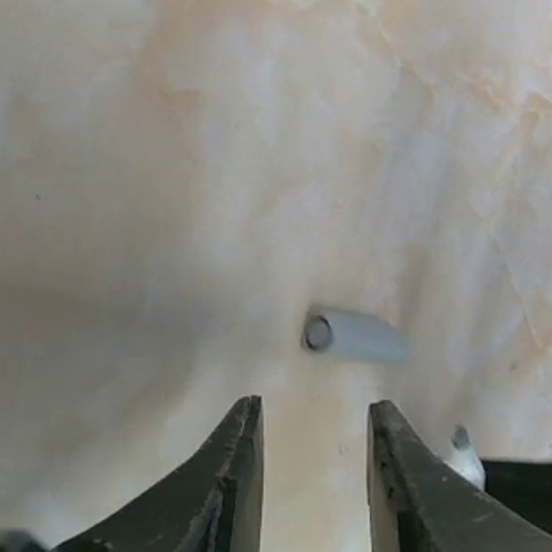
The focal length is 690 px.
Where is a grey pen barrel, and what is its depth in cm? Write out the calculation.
Position in the image: (335, 333)
Endpoints: (353, 359), (360, 313)
Span in pixels = sqrt((360 - 353)^2 + (359 - 313)^2) = 47 px
Physical span: about 1.3 cm
Depth = focal length * physical span / span in pixels = 690 * 1.3 / 47 = 19.1 cm
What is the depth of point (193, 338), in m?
0.156
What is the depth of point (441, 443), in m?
0.245
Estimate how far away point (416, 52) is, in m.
0.194
